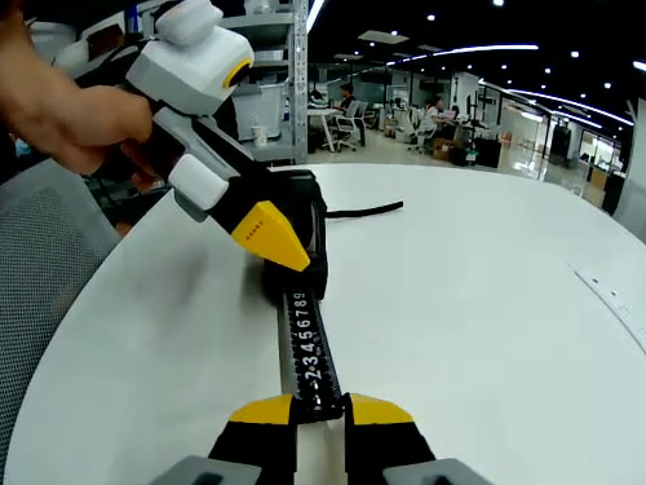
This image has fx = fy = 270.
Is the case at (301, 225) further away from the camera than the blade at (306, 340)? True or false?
true
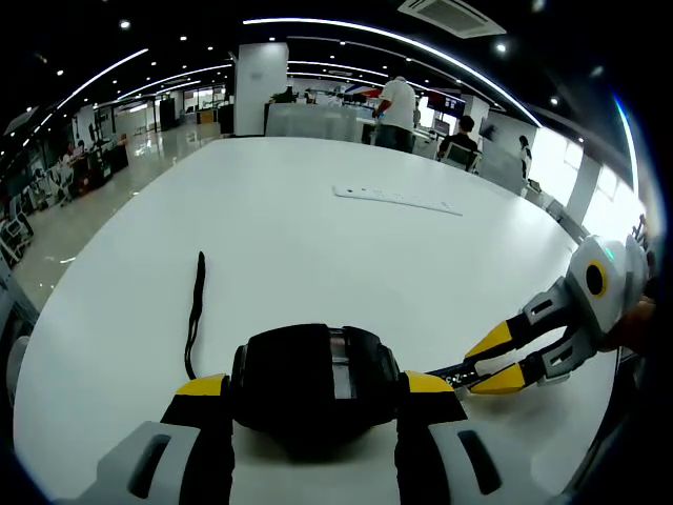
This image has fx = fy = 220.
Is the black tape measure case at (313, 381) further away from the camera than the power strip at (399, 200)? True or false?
false
